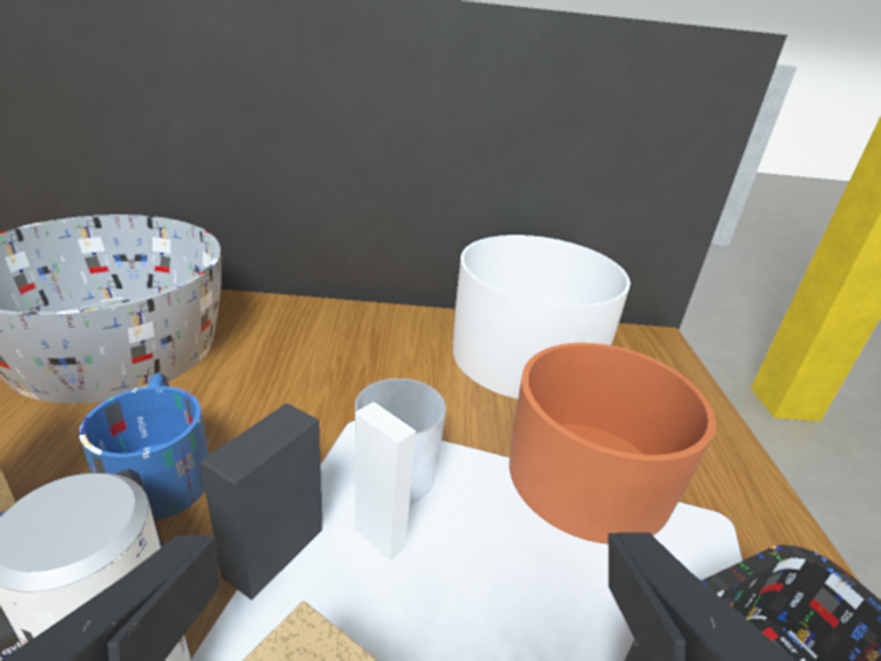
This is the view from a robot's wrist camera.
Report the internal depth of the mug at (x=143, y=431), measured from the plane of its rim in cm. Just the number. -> 5.2
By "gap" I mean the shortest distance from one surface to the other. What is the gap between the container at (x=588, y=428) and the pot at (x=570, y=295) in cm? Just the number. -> 2.5
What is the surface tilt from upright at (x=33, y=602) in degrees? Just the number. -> 0
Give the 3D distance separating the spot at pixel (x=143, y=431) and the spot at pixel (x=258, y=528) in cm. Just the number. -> 15.9
